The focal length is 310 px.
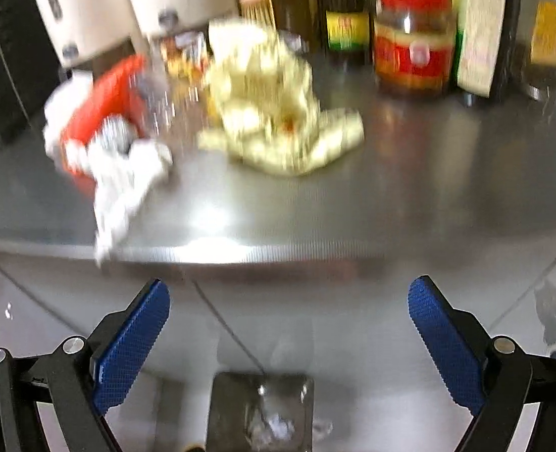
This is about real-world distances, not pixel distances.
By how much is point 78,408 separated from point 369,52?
1.306 feet

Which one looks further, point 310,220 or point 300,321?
point 300,321

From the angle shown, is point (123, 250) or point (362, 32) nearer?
point (123, 250)

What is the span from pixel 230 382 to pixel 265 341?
23.4 cm

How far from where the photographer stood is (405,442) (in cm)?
66.2

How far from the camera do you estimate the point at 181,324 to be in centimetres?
37.3

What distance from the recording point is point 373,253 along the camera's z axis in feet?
0.579

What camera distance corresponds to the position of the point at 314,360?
1.518ft

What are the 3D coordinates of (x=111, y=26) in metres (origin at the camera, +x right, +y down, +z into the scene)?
(-0.254, -0.289, 0.344)

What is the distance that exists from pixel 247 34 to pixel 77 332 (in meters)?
0.628

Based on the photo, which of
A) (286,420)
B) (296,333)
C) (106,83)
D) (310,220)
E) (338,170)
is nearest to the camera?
(310,220)

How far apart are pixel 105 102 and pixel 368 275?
283mm

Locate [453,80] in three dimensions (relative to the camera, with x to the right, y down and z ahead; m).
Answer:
(0.184, -0.149, 0.262)

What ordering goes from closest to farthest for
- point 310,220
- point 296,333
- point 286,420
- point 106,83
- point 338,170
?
point 310,220 < point 338,170 < point 106,83 < point 296,333 < point 286,420

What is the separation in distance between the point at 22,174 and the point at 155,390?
743 millimetres

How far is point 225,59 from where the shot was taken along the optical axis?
0.202 meters

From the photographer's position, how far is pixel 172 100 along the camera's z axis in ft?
0.986

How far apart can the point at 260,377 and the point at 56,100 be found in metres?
0.575

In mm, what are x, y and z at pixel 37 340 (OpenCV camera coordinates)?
(-434, 219, 411)

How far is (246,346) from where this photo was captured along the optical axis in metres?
0.415

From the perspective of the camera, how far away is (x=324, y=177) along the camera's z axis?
22.2 centimetres

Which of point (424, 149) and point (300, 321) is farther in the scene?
point (300, 321)

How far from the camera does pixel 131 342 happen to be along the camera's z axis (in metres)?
0.082
